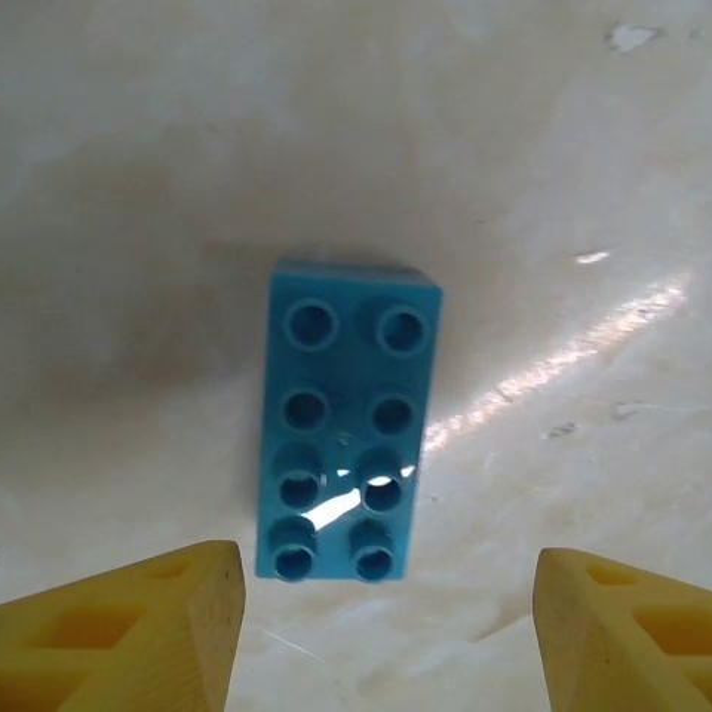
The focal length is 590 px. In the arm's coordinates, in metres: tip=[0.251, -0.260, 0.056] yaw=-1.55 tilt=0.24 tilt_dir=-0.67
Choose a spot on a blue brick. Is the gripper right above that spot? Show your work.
Blue brick: pixel (352, 424)
Spot straight below the gripper: (373, 503)
Offset right in the image ≈ -0.004 m
Offset up in the image ≈ 0.016 m
Image right, in the arm's axes = (cos(yaw), sin(yaw)) = (cos(-1.55), sin(-1.55)) = (0.021, -1.000)
Image up, in the arm's axes = (-sin(yaw), cos(yaw)) = (1.000, 0.021)
Move = offset right × image right + offset up × image up = -0.004 × (0.021, -1.000) + 0.016 × (1.000, 0.021) = (0.016, 0.004) m
Target = tip + move = (0.251, -0.260) + (0.016, 0.004) = (0.267, -0.256) m
Length of the move = √(0.016² + 0.004²) = 0.016 m
Lined up (within 0.02 m)? 0.016 < 0.02, so yes
